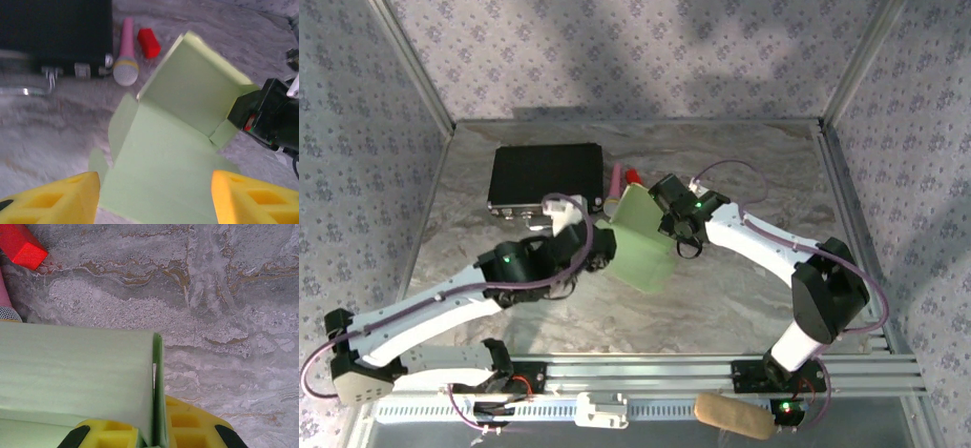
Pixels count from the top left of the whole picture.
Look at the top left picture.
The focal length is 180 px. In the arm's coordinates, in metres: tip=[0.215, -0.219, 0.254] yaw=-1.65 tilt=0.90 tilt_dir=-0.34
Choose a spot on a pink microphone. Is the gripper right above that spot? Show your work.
Pink microphone: at (125, 51)
Going straight down, the gripper lands at: (126, 186)
Gap right in the image ≈ 0.005 m
Gap up in the image ≈ 0.256 m
Image right, in the arm's axes = (cos(yaw), sin(yaw)) = (cos(-1.65), sin(-1.65)) = (-0.079, -0.997)
Image up, in the arm's axes = (-sin(yaw), cos(yaw)) = (0.997, -0.079)
Move = gap right · image right + gap up · image up = 0.005 · (-0.079, -0.997) + 0.256 · (0.997, -0.079) = (0.255, -0.025) m
Target = tip + move = (0.215, -0.219) + (0.255, -0.025) = (0.470, -0.244) m
Distance to move = √(0.255² + (-0.025)²) = 0.256 m
Lined up (within 0.02 m)? 0.256 ≥ 0.02, so no
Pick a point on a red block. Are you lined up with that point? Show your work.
Red block: at (148, 43)
Going straight down, the gripper lands at: (126, 186)
Gap right in the image ≈ 0.055 m
Gap up in the image ≈ 0.296 m
Image right, in the arm's axes = (cos(yaw), sin(yaw)) = (cos(-1.65), sin(-1.65)) = (-0.079, -0.997)
Image up, in the arm's axes = (-sin(yaw), cos(yaw)) = (0.997, -0.079)
Move = gap right · image right + gap up · image up = 0.055 · (-0.079, -0.997) + 0.296 · (0.997, -0.079) = (0.291, -0.078) m
Target = tip + move = (0.215, -0.219) + (0.291, -0.078) = (0.506, -0.297) m
Distance to move = √(0.291² + (-0.078)²) = 0.301 m
Lined up (within 0.02 m)? 0.301 ≥ 0.02, so no
